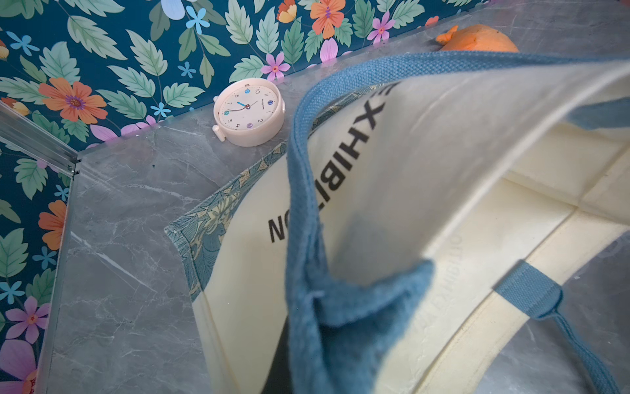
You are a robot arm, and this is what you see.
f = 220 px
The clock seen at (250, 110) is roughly 129 mm across.
